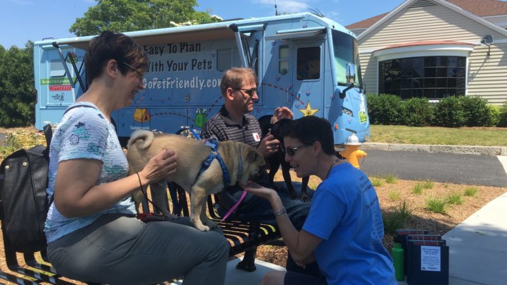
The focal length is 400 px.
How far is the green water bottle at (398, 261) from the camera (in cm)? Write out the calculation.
Edges: (397, 242), (398, 281)
True size: about 32.8 cm
Size in pixels = sqrt((398 - 397)^2 + (281 - 242)^2) = 39 px
Depth = focal length * true size / size in pixels = 400 * 32.8 / 39 = 336.4 cm
